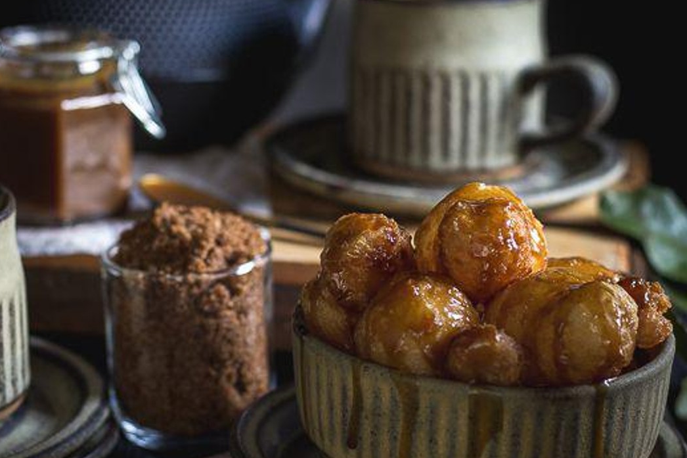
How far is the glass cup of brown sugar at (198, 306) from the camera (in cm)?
71.2
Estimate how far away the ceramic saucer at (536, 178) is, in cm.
89.6
